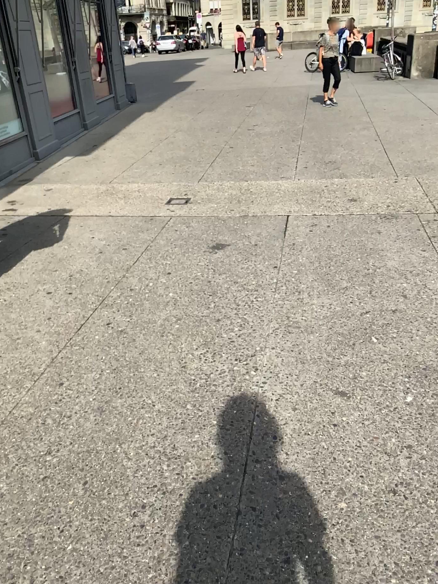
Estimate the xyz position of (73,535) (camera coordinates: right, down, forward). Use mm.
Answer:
(-490, 820, 1719)

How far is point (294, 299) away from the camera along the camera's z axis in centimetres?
313

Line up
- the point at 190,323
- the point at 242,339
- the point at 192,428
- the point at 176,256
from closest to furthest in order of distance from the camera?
the point at 192,428 → the point at 242,339 → the point at 190,323 → the point at 176,256

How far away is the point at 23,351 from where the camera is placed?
277 cm

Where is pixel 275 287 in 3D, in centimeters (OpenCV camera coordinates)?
(37, -3, 330)

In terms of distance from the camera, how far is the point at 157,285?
11.2 feet

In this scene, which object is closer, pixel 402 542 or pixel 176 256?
pixel 402 542

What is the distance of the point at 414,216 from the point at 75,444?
340 cm

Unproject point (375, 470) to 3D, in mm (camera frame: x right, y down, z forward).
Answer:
(584, 666, 1896)

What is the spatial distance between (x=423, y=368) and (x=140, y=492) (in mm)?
1433

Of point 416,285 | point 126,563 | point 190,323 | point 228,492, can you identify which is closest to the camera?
point 126,563

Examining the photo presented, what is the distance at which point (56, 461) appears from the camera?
2023mm

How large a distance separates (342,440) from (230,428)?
0.46 m

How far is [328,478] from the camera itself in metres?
1.88

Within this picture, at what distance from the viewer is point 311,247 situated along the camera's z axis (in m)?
3.88

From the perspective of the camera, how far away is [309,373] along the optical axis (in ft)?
8.07

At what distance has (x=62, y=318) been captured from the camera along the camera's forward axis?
3.08 metres

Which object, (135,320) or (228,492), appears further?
(135,320)

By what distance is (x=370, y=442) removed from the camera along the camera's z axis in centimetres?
203

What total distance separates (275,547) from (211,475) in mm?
372

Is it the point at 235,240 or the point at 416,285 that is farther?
the point at 235,240

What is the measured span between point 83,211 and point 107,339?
2.50 meters

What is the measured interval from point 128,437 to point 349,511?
3.02 ft
